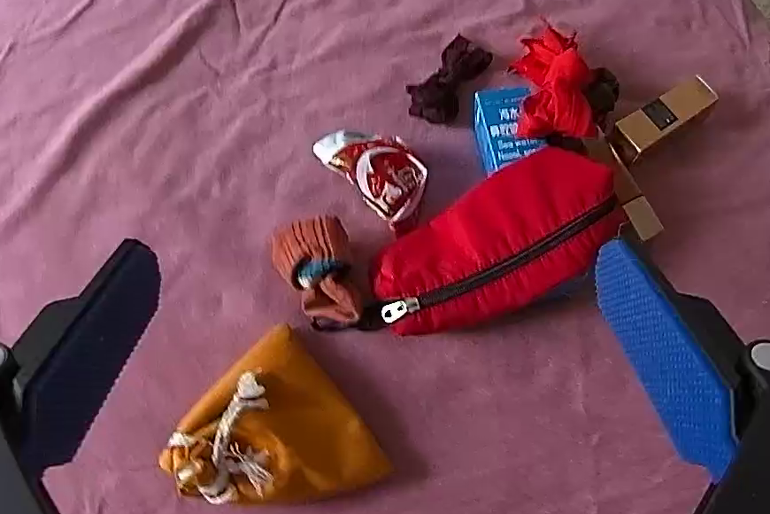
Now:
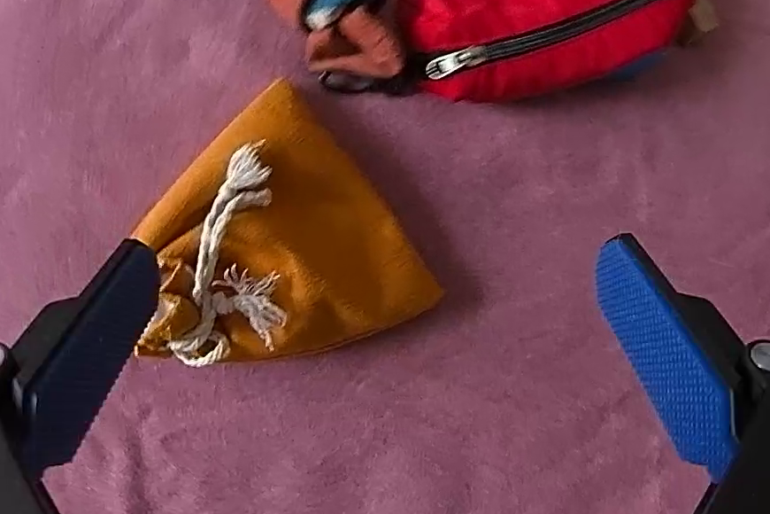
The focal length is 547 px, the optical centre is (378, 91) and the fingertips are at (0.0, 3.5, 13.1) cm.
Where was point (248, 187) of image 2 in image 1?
[250, 397]
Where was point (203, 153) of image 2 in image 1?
[230, 370]
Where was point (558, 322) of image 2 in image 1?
[493, 491]
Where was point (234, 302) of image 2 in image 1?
[239, 466]
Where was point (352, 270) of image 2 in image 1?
[322, 452]
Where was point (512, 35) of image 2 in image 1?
[442, 286]
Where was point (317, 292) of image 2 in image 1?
[294, 464]
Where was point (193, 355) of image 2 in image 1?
[213, 497]
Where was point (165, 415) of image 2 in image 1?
out of view
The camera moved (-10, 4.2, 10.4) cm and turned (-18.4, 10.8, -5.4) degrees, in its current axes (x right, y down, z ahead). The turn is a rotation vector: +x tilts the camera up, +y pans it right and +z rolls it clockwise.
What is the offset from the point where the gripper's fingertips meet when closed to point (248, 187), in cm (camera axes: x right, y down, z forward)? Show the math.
Match in image 1: (250, 397)
Lens distortion: too large to triangulate
Depth ≈ 22.0 cm
Right of the camera ≈ -5.4 cm
Down from the camera ≈ 4.0 cm
From the fingertips = (right, down, depth) - fingertips = (-5.4, 4.0, 22.0) - (0.0, 3.5, 13.1) = (-5.4, 0.5, 8.9) cm
Would closing now pinch that exact spot? no
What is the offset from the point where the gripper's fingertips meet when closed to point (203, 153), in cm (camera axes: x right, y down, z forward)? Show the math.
Match in image 1: (230, 370)
Lens distortion: too large to triangulate
Depth ≈ 23.4 cm
Right of the camera ≈ -7.8 cm
Down from the camera ≈ 2.8 cm
From the fingertips = (right, down, depth) - fingertips = (-7.8, 2.8, 23.4) - (0.0, 3.5, 13.1) = (-7.8, -0.7, 10.3) cm
Would closing now pinch that exact spot? no
